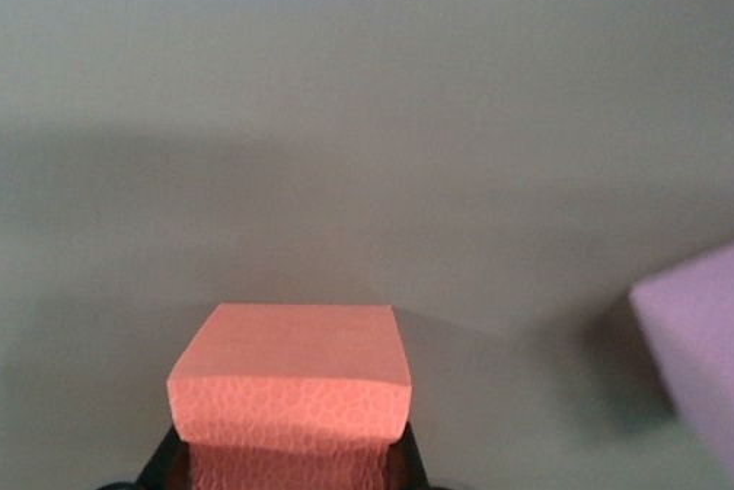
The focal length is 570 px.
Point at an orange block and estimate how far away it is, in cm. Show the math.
Position in the image: (289, 395)
Edges: (191, 447), (386, 447)
Size in the image = 386 − 191 = 195 px
True size ≈ 4.9 cm
Depth = focal length × true size / size in the image = 570 × 4.9 / 195 = 14.3 cm
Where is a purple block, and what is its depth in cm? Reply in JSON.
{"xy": [712, 312], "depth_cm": 16.1}
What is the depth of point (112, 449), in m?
0.220
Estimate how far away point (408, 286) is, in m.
0.189
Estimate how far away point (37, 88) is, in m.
0.173
